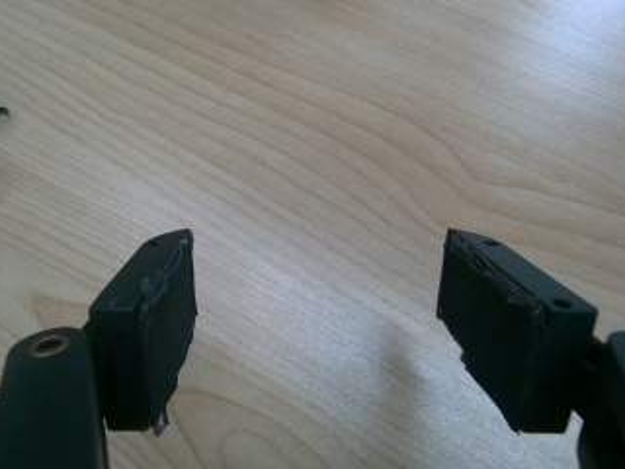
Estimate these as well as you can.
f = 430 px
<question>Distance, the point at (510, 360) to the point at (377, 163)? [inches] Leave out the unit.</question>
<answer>3.9</answer>
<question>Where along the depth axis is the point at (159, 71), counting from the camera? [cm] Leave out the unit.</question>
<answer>18.2</answer>
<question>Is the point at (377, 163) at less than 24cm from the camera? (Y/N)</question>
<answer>Y</answer>
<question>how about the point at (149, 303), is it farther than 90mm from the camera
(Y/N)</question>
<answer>N</answer>
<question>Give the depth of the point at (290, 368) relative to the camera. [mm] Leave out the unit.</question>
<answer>126</answer>
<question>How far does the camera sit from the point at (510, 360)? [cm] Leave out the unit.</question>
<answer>7.7</answer>
